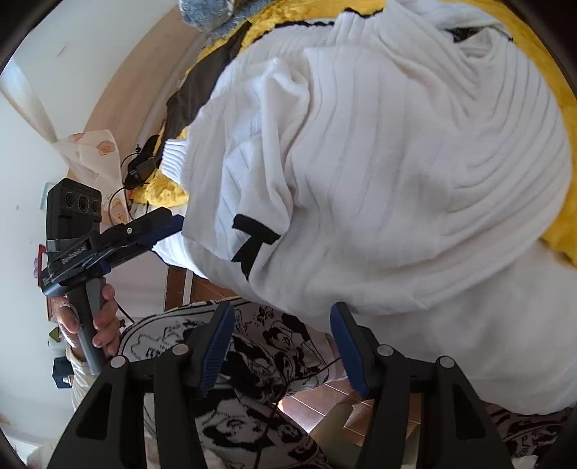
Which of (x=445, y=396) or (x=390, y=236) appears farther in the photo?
(x=390, y=236)

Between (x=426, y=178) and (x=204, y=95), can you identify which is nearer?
(x=426, y=178)

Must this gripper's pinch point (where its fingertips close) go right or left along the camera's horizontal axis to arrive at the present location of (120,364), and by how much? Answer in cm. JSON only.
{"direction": "left", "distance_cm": 6.4}

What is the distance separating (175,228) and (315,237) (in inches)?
5.58

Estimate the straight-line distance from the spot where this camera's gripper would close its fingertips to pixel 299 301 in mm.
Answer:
15

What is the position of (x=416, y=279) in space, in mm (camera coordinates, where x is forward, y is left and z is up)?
(92, -65, -15)

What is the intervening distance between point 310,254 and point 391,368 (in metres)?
0.082

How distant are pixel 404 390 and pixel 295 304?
0.310 ft

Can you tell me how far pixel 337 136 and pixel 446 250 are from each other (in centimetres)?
8.6

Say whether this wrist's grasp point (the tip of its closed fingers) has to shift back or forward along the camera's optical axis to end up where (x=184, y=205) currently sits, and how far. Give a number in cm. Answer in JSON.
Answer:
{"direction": "forward", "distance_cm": 16.7}

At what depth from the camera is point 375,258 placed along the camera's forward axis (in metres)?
0.107

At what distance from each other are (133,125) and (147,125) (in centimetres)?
7.5

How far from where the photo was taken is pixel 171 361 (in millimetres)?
66

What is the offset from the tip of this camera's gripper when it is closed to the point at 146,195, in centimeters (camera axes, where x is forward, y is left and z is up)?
(25.1, 27.6, 14.6)

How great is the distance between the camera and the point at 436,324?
0.086m

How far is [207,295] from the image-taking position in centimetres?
99.1

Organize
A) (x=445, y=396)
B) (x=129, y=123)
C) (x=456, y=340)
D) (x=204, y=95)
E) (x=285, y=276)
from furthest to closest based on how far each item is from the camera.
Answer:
(x=129, y=123) > (x=204, y=95) > (x=285, y=276) > (x=456, y=340) > (x=445, y=396)

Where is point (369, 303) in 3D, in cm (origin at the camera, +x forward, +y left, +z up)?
(10.8, -4.6, -2.9)

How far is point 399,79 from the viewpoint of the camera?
0.299 feet

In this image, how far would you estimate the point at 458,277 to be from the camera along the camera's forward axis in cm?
7.7

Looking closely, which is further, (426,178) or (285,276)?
(285,276)

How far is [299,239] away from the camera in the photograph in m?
0.138

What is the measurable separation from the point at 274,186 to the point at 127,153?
1039 millimetres

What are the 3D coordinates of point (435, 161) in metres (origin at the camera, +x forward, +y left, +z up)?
(0.084, -0.076, 0.043)

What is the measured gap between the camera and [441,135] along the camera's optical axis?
8.1 centimetres

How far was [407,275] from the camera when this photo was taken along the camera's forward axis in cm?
9.6

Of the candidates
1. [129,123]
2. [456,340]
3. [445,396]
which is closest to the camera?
[445,396]
